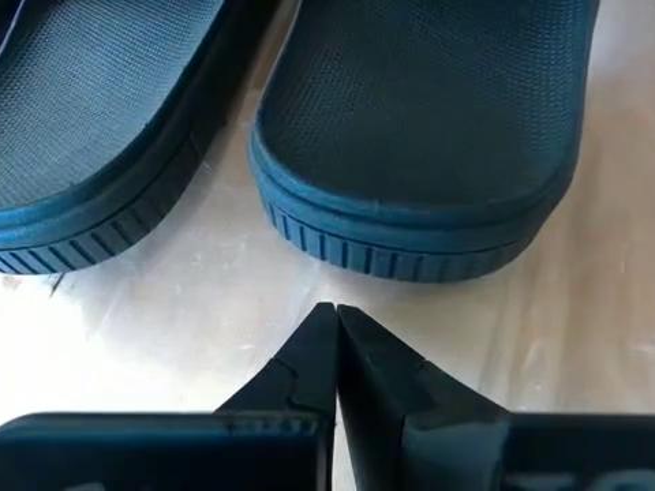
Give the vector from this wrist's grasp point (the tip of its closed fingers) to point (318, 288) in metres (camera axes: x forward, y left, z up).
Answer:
(0.012, 0.006, 0.008)

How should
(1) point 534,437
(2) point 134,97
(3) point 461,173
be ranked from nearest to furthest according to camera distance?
1. (1) point 534,437
2. (3) point 461,173
3. (2) point 134,97

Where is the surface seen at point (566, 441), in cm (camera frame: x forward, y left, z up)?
(3.6, -1.9, -1.6)

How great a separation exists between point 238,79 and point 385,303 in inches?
3.97

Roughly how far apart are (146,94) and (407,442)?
0.352 feet

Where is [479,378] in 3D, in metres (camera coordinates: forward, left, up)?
(0.106, -0.036, -0.031)

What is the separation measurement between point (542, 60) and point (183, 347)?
118 millimetres

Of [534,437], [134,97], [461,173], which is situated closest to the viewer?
[534,437]

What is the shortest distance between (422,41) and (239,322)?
0.294ft

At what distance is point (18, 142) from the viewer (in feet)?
0.373

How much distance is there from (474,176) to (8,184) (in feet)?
0.365

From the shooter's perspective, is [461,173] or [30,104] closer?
[461,173]

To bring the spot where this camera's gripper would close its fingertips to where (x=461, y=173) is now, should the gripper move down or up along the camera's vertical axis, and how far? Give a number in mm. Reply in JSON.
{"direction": "up", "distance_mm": 35}

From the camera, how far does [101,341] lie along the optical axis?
12.3cm

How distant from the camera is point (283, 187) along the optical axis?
100 millimetres

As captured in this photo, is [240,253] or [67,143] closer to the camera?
[67,143]

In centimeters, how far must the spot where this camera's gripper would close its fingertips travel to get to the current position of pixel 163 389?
5.1

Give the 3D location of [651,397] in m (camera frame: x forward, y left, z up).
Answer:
(0.099, -0.070, -0.033)

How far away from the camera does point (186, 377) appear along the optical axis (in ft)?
0.375

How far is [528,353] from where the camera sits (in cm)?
10.7

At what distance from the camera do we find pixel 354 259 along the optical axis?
0.332ft

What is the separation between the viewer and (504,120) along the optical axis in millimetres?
103

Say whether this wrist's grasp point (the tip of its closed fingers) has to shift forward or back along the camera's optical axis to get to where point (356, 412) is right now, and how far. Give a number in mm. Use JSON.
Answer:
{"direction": "back", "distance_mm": 28}

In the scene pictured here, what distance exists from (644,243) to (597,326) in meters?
0.027

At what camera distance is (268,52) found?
0.572 feet

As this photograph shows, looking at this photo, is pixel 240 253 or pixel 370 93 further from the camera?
pixel 240 253

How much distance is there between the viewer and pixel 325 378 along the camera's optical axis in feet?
0.220
